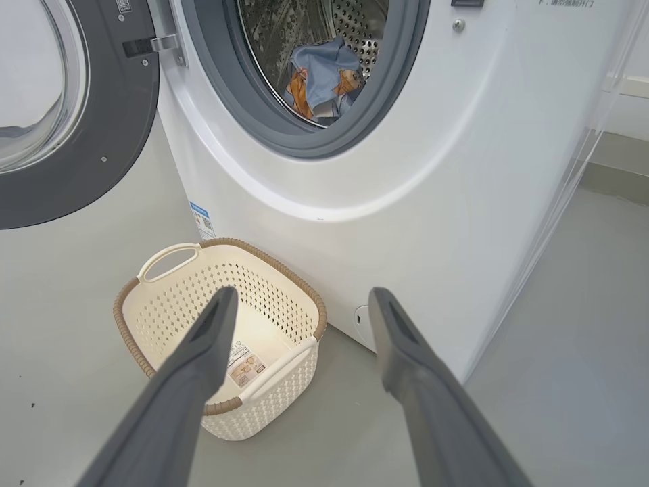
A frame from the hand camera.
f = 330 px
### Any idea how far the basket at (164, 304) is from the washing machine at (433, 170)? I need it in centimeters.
I get 44.2 cm.

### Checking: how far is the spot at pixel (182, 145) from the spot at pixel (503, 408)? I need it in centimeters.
They're about 61.1 cm apart.

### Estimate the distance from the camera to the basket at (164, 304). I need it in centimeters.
Approximately 51.2 cm.

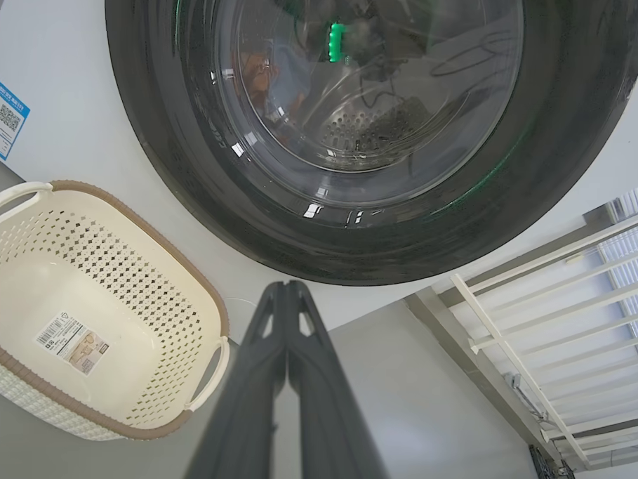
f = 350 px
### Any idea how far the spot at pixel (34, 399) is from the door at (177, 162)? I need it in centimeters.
I get 26.5 cm.

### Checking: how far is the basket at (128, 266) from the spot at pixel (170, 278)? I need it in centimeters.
They're about 6.2 cm apart.

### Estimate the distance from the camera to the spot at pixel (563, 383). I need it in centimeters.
Approximately 162.1 cm.

